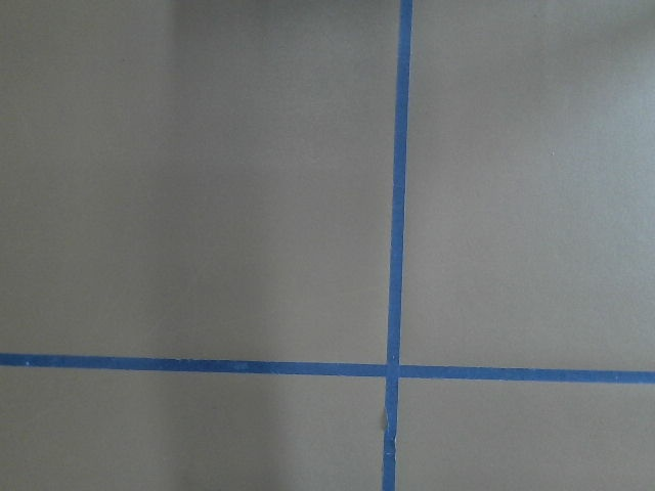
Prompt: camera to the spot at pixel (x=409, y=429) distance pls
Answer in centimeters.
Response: 37.6 cm

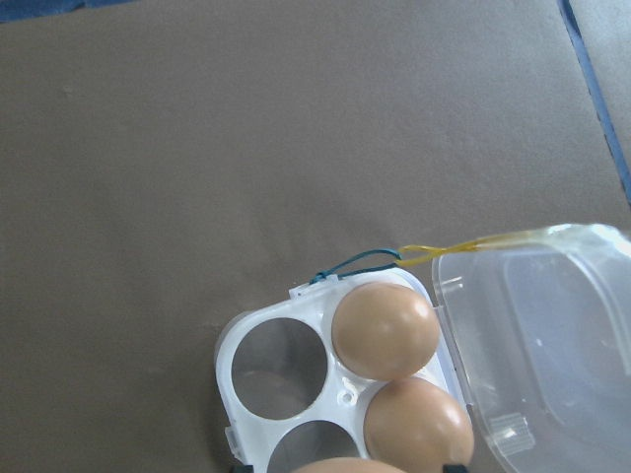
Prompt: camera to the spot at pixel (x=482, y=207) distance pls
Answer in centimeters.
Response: 27.5 cm

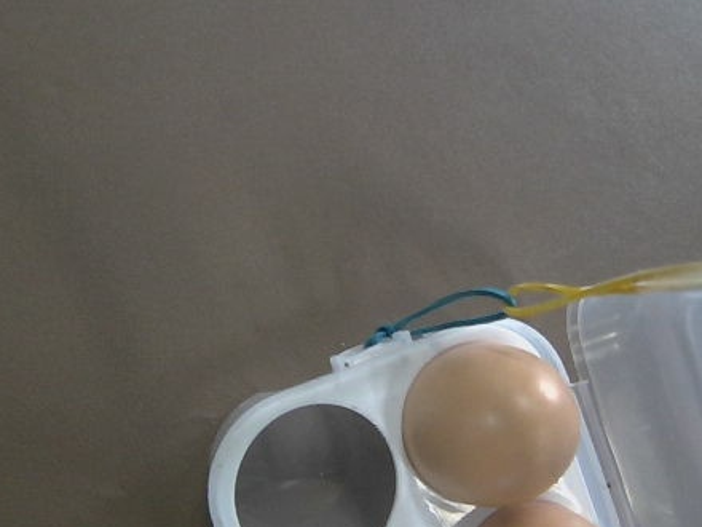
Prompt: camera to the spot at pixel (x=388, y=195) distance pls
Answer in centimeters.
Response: 23.8 cm

